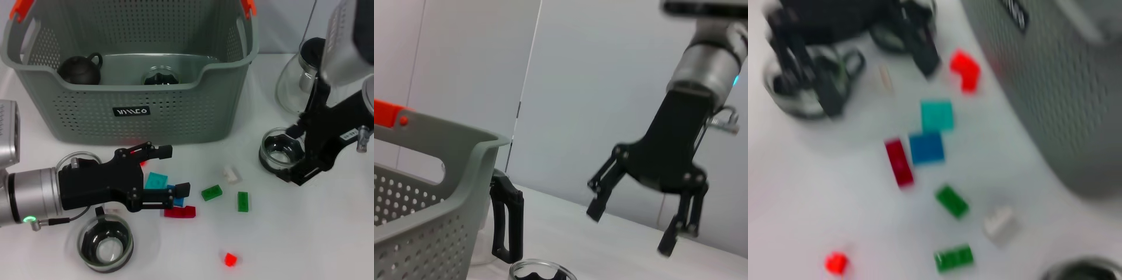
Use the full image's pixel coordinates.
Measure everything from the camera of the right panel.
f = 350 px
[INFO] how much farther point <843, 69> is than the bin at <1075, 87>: 10.5 cm
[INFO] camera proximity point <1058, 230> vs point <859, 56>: point <1058, 230>
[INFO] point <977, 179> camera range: 34.5 cm
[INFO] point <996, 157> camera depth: 35.7 cm
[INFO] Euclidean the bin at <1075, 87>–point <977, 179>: 13.0 cm
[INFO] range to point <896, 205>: 33.0 cm
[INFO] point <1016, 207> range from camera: 33.4 cm
